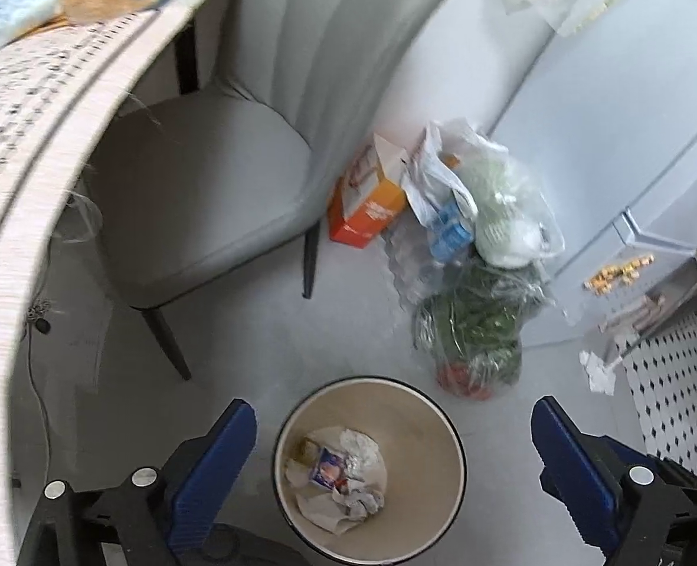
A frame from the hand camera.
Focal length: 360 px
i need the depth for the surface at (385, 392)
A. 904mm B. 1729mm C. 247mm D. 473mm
D
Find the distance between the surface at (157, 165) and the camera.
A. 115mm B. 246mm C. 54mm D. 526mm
D
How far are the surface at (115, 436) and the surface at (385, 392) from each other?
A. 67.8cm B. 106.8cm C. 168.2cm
A
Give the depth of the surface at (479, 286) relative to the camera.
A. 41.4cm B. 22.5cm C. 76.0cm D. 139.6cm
C
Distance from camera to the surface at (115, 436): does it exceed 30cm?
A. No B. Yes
B
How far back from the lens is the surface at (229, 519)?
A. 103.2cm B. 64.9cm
B
